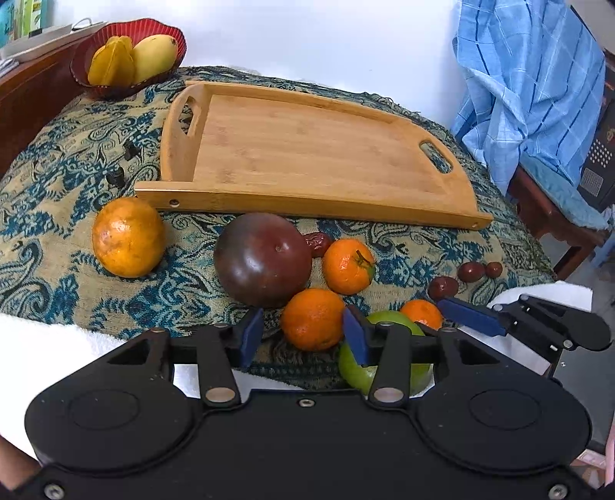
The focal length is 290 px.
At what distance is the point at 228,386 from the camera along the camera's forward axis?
64mm

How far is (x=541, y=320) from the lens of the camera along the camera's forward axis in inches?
5.80

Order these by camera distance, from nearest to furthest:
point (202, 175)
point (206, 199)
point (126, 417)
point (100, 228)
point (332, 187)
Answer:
point (126, 417)
point (100, 228)
point (206, 199)
point (202, 175)
point (332, 187)

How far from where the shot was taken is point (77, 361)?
4.38 inches

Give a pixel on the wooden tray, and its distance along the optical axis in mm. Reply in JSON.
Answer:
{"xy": [384, 210], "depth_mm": 254}

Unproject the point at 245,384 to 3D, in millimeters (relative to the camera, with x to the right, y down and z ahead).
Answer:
(-31, 71, 130)

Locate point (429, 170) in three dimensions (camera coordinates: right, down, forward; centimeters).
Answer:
(17.1, -10.1, 36.6)

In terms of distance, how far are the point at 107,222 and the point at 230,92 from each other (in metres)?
0.303

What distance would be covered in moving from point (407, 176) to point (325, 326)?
9.69 inches

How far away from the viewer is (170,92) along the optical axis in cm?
33.7

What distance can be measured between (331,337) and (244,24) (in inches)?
26.80

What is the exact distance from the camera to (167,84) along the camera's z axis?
0.333m

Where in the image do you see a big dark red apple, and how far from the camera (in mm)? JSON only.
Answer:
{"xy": [263, 260], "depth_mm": 167}

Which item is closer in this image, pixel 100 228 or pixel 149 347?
pixel 149 347

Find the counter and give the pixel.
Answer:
(46, 239)

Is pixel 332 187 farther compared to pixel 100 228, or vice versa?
pixel 332 187

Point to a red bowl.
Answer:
(83,64)

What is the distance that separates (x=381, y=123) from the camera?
1.449ft

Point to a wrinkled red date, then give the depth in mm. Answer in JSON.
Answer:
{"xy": [318, 244], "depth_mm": 217}

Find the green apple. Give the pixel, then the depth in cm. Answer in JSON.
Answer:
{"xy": [357, 374], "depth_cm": 14.5}

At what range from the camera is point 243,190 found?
0.210 meters

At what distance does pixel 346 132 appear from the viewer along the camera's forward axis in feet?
1.232

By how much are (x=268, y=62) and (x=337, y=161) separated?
46.6 centimetres
